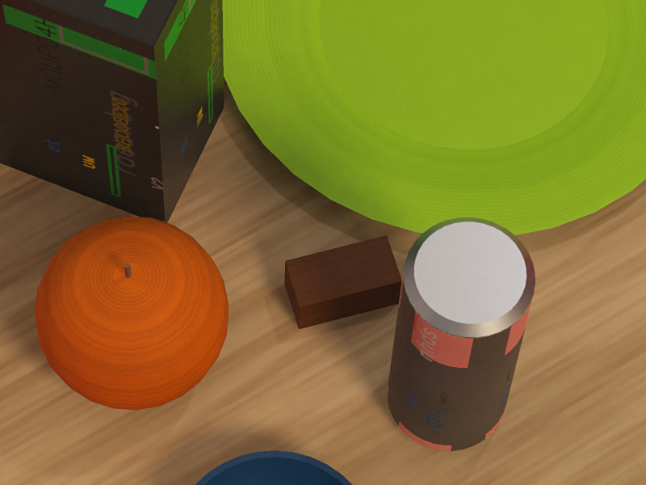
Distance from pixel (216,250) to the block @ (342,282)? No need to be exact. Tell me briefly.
Around 7 centimetres, point to point.
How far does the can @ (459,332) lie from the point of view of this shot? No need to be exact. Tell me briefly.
Close to 100 centimetres.
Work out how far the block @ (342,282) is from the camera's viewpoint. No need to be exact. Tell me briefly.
Estimated at 113 centimetres.
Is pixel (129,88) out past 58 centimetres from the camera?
Yes.
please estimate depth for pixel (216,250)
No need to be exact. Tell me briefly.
Pixel (216,250) sits about 116 centimetres away.
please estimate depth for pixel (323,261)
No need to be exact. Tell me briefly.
Depth: 113 centimetres.
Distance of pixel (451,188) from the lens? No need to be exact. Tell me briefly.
About 117 centimetres.
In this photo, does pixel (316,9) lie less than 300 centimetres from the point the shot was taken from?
Yes.
